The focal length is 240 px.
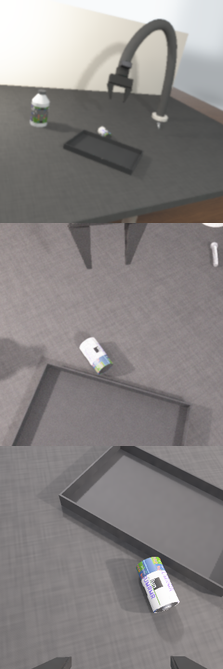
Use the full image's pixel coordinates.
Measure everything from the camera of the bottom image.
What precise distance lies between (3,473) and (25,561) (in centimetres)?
16.4

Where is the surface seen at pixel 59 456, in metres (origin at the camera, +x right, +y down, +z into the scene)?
(-0.087, -0.170, 0.413)

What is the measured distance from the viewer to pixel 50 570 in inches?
12.37

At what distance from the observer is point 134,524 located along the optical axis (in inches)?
13.67

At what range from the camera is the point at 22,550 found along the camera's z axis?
0.327m

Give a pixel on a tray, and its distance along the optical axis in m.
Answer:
(166, 513), 0.357 m

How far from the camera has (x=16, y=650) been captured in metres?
0.269

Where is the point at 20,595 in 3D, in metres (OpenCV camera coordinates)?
(-0.108, 0.045, 0.299)

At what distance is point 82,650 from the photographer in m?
0.269

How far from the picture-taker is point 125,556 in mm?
325

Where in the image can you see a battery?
(156,584)

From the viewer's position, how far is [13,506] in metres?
0.361

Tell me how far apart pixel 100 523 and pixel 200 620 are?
186 millimetres

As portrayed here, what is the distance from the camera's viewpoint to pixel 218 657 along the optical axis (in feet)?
0.866
